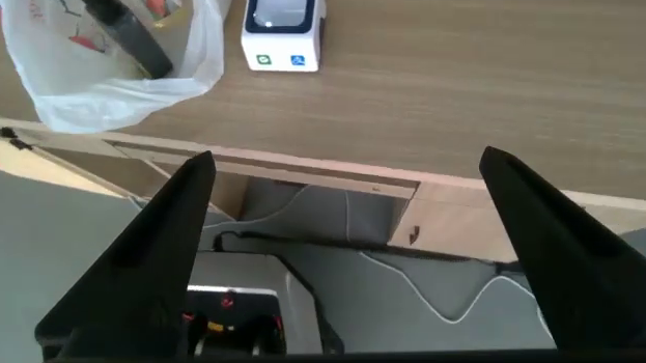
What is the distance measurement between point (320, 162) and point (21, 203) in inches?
58.34

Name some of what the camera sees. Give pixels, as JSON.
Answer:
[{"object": "bag", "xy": [92, 76]}]

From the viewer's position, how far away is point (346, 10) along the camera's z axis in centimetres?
49.9

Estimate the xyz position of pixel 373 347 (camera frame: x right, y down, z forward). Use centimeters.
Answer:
(15.6, 51.1, 103.8)

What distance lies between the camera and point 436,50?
462 mm

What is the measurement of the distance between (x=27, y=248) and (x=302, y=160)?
1371mm

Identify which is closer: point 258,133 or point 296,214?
point 258,133

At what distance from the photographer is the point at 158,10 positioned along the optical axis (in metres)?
0.488

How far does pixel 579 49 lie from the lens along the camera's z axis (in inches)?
17.53

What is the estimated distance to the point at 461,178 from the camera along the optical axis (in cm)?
40.2

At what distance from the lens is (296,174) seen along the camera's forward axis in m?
0.566

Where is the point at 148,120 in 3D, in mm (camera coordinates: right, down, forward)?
(-238, -83, 458)

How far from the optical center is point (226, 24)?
507 millimetres

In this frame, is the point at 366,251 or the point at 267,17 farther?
the point at 366,251

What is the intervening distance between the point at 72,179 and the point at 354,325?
108.7cm

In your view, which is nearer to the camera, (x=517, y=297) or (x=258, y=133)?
(x=258, y=133)

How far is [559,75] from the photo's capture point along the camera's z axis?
0.434 m

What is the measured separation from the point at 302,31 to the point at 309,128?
118 millimetres
